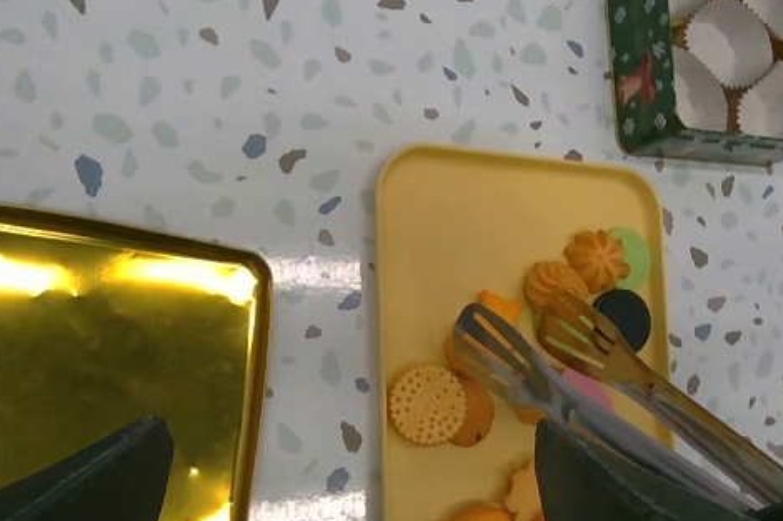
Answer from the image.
Moving forward 10 centimetres, would the gripper's fingertips go farther than the yellow tray at column 468, row 217? Write 1 for yes and 0 for no.
Answer: 0
Would the shiny gold tray at column 29, row 332 need to be nudged right or left to be horizontally centred in the image?
Answer: right
If the robot picked up the shiny gold tray at column 29, row 332, which way would it have to carry it in the image to reach the yellow tray at column 468, row 217, down or up?
Answer: up
Which direction should the gripper move sideways to give the yellow tray at column 468, row 217 a wide berth?
Answer: left
